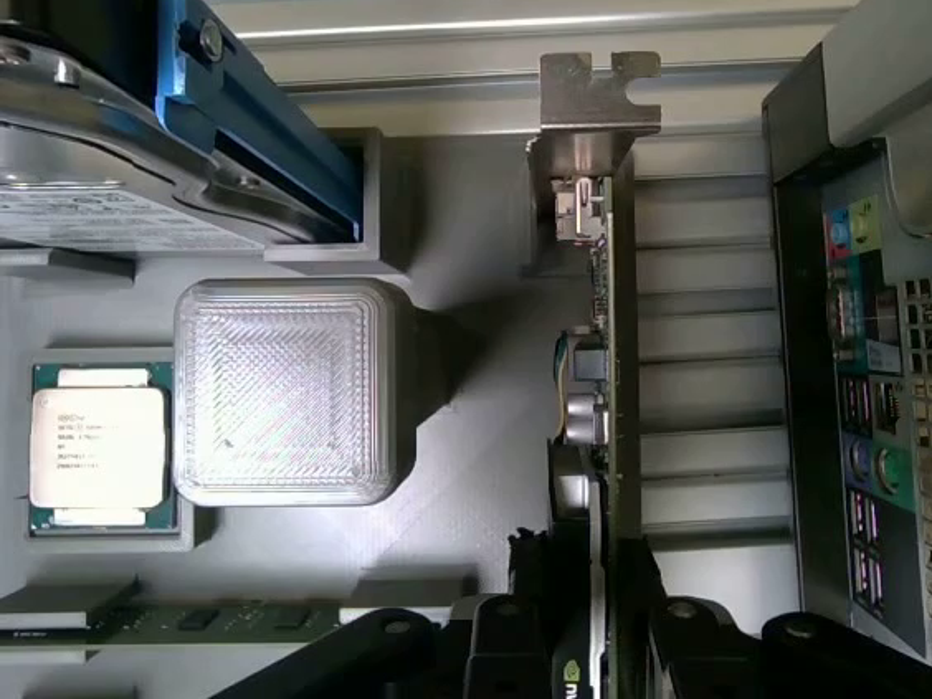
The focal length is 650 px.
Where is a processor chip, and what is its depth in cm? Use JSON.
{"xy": [96, 438], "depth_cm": 20.3}
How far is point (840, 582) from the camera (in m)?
0.203
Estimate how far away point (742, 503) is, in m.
0.222
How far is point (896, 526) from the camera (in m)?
0.177
